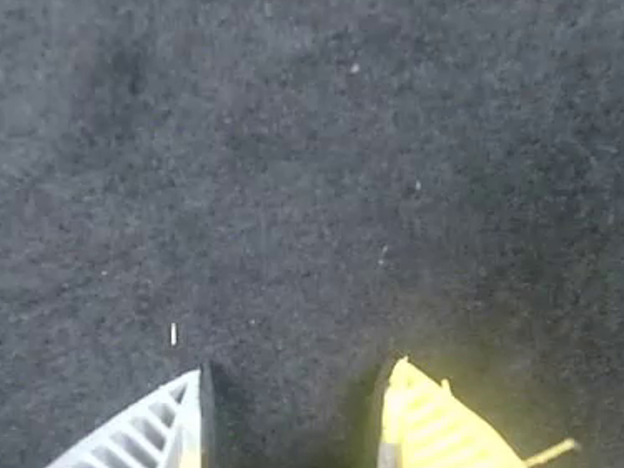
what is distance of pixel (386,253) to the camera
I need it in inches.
4.8 inches
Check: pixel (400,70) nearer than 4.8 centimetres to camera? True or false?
False
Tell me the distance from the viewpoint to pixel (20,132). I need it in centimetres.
11.2 centimetres
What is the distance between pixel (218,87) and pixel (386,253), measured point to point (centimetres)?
3.7 centimetres
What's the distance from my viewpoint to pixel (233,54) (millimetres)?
114 millimetres
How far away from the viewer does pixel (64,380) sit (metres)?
0.119 metres
